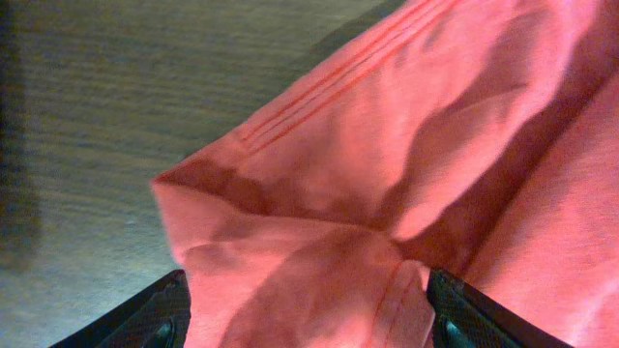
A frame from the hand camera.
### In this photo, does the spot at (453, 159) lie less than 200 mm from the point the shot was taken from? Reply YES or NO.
YES

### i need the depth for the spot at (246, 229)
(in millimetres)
112

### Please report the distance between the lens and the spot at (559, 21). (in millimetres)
109

